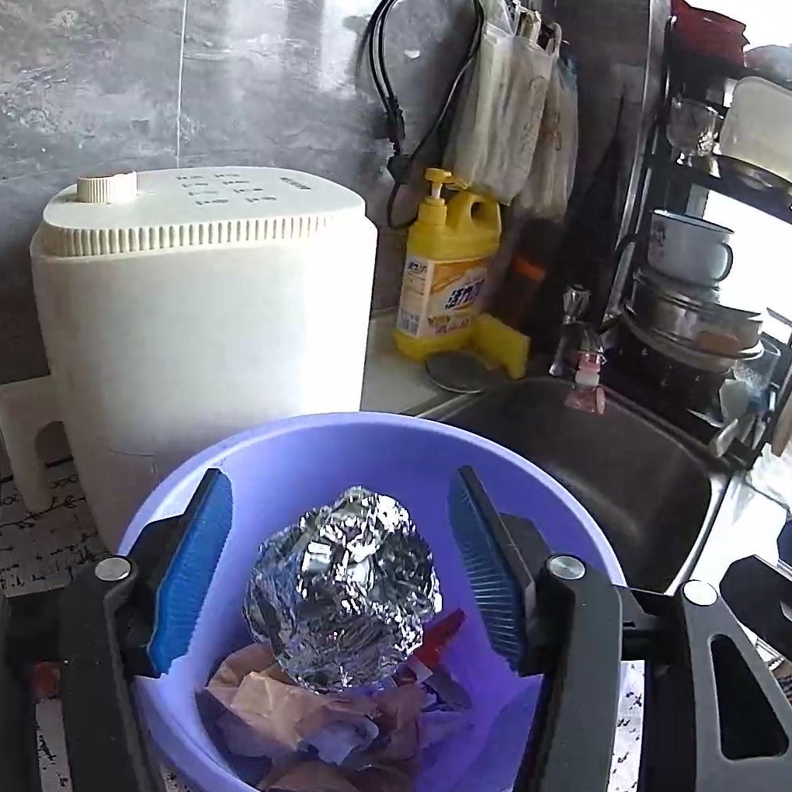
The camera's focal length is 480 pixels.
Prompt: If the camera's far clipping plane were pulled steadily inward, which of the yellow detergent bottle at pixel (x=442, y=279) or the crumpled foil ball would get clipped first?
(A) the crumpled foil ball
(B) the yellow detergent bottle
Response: B

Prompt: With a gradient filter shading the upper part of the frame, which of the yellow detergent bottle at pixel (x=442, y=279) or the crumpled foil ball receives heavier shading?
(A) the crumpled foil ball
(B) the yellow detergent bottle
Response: B

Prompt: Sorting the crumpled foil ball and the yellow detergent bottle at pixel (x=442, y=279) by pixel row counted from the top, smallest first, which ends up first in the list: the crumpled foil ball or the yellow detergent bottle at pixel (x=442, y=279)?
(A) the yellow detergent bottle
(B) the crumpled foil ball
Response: A

